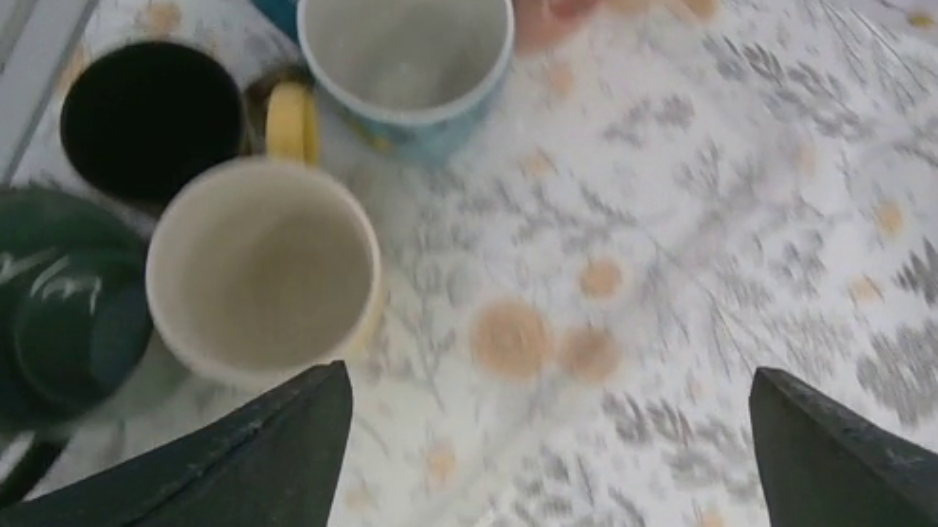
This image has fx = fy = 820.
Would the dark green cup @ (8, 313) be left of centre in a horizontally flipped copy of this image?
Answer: no
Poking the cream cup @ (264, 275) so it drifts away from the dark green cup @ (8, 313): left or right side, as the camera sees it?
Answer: left
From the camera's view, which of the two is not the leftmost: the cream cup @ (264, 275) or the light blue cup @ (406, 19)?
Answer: the light blue cup
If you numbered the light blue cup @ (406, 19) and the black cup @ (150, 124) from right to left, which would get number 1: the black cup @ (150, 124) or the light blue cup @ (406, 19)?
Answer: the light blue cup
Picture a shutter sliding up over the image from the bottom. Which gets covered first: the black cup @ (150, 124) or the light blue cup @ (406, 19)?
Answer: the black cup
